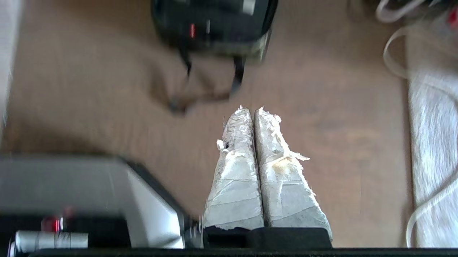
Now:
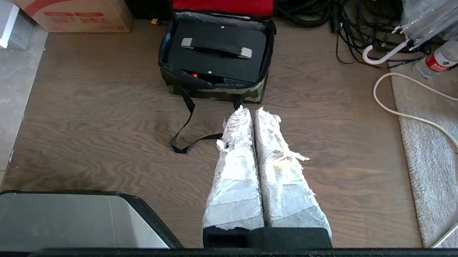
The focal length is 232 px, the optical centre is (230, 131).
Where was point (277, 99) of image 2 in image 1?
[281, 56]
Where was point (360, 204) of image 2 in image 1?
[358, 167]
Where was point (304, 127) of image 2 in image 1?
[308, 89]
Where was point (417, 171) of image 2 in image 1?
[419, 137]
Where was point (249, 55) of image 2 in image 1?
[251, 11]
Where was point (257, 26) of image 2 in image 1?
out of view
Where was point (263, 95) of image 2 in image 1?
[265, 52]
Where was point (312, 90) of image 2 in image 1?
[319, 48]
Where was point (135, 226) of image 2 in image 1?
[136, 192]
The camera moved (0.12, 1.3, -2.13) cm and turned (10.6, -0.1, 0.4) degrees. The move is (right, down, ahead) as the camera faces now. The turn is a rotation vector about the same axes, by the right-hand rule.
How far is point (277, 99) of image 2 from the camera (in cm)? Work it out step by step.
In image 1: (281, 56)
Lens distortion: small
Without the rotation = (281, 56) rotated by (-10.6, 0.1, -0.4) degrees = (279, 101)
Parallax in x = 279 - 277 = 2 px, too small to triangulate
Estimated depth ≈ 74.9 cm
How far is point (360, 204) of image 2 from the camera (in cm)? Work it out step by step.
In image 1: (358, 167)
Lens distortion: small
Without the rotation = (358, 167) rotated by (-10.6, 0.1, -0.4) degrees = (365, 212)
Parallax in y = 212 - 204 = 8 px, too small to triangulate
Estimated depth ≈ 65.8 cm
